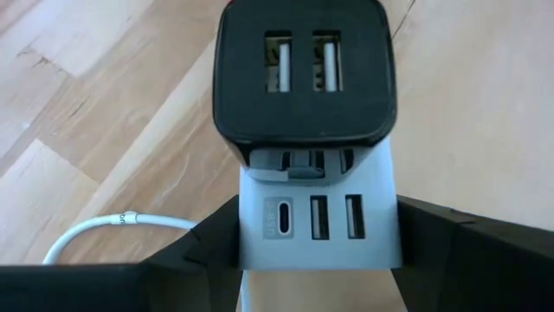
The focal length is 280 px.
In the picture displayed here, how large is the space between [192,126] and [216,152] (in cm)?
1.8

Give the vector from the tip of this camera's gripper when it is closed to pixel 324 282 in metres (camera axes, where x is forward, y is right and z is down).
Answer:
(0.002, 0.008, 0.031)

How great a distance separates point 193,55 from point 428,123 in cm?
11.7

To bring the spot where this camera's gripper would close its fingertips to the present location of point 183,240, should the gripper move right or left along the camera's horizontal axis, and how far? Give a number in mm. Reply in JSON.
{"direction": "left", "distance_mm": 33}

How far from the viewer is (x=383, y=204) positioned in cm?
8.2

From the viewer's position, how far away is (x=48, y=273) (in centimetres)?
3.5

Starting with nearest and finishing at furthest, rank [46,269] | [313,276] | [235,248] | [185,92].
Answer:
1. [46,269]
2. [235,248]
3. [313,276]
4. [185,92]

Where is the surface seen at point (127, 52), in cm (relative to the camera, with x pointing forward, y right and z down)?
(14.3, -7.7, -5.4)

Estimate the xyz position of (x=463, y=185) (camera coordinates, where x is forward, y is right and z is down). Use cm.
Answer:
(11.8, 7.9, 1.2)

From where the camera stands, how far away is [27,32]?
0.491 ft

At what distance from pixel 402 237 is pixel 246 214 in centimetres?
4.6

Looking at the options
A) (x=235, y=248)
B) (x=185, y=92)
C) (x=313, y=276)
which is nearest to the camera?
(x=235, y=248)

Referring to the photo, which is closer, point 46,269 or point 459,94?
point 46,269

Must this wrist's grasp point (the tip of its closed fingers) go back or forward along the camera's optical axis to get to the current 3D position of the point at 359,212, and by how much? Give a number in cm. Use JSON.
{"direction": "back", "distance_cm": 2.7}

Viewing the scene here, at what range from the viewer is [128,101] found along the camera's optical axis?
0.447 feet

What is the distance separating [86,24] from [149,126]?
72 millimetres

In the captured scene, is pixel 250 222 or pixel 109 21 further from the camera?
pixel 109 21

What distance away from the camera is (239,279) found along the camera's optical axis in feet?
0.277

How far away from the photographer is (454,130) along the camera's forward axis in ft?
0.408

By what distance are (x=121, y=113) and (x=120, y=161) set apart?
2.4 cm

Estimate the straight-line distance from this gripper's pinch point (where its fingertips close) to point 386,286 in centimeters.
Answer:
4.6

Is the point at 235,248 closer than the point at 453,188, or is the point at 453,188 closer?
the point at 235,248

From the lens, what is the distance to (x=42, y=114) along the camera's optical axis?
13.7 centimetres

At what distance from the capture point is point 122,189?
125mm

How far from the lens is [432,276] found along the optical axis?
64 mm

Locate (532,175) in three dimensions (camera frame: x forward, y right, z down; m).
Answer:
(0.118, 0.108, 0.008)

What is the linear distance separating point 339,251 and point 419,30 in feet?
0.392
